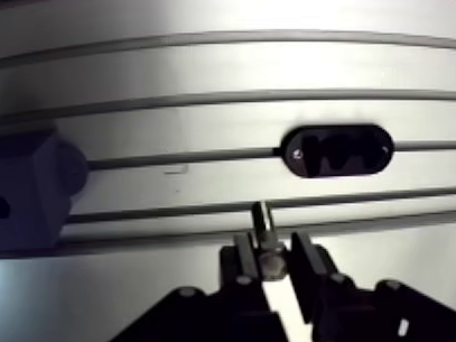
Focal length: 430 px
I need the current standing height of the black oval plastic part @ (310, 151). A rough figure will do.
4cm

